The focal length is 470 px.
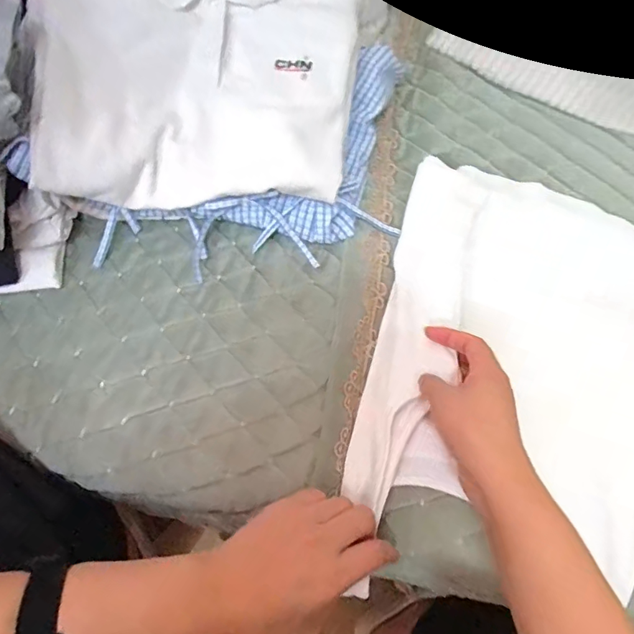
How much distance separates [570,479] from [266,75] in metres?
0.467

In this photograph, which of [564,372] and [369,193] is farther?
[369,193]

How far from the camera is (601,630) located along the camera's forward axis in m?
0.256

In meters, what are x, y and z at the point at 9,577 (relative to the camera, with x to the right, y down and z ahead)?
(-0.190, 0.161, 0.282)

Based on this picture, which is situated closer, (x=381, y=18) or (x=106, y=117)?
(x=106, y=117)

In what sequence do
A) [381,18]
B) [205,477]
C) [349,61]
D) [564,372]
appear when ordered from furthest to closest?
[381,18], [349,61], [564,372], [205,477]

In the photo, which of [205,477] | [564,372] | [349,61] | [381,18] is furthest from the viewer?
[381,18]

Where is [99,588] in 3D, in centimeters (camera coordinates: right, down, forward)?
(-13.5, 16.9, 28.7)

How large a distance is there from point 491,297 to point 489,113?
0.868 ft

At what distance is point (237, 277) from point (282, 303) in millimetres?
53

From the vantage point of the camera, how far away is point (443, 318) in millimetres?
434

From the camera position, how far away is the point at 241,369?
420mm

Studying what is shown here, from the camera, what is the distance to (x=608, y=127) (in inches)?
22.53

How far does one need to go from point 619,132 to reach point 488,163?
0.566 feet

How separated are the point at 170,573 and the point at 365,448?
6.93 inches

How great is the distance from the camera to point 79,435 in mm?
390

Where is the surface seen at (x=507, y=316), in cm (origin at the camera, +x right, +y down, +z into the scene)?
(17.5, -0.1, 44.5)

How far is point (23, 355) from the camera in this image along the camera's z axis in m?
0.410

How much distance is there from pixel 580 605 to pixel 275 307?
1.005ft

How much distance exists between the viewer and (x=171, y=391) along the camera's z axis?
0.404 meters

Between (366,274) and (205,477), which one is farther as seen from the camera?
(366,274)

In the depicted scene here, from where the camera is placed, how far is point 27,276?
434mm

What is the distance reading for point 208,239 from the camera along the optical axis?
47.2 cm
